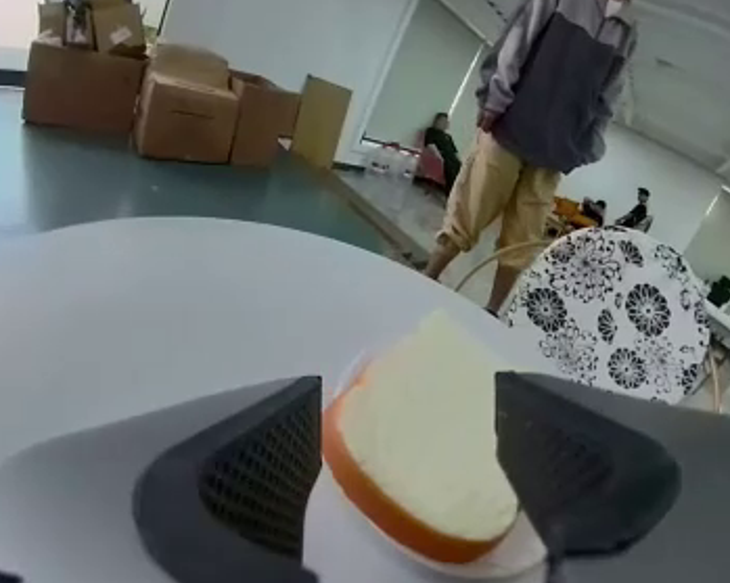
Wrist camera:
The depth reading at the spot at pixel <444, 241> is 1.20 m.
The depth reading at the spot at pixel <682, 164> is 3.66 m.
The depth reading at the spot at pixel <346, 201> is 2.55 m.
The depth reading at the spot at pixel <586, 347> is 0.55 m.
